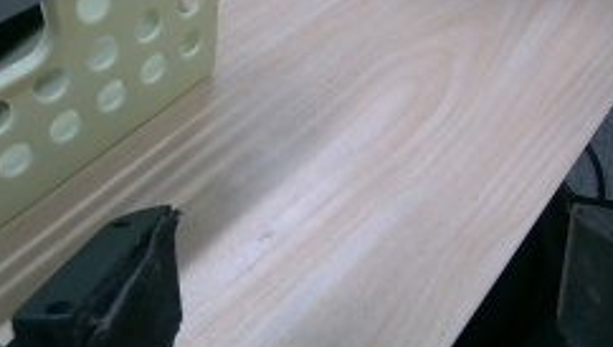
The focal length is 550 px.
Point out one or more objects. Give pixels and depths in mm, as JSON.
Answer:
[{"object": "basket", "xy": [105, 46], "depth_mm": 138}]

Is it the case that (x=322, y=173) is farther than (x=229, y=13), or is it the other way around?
(x=229, y=13)

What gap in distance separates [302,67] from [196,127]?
47 mm

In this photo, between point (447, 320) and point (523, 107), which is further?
point (523, 107)

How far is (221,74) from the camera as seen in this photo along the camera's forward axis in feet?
0.63

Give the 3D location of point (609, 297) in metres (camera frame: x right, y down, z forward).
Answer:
(0.046, 0.019, 0.080)

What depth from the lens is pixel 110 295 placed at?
0.234 feet

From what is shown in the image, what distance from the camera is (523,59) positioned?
8.68 inches

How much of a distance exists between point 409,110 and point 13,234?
13.0cm

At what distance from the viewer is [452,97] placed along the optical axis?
20.2 cm

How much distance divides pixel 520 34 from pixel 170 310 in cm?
19.6

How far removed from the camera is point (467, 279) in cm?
15.8

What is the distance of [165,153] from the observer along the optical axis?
17.1 centimetres

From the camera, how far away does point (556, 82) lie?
0.21 m

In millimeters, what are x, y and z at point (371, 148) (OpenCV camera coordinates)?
(22, -8, 182)

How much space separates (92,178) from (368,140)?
8.7cm

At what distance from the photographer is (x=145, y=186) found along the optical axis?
0.16 m

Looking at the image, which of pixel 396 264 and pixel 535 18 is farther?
pixel 535 18
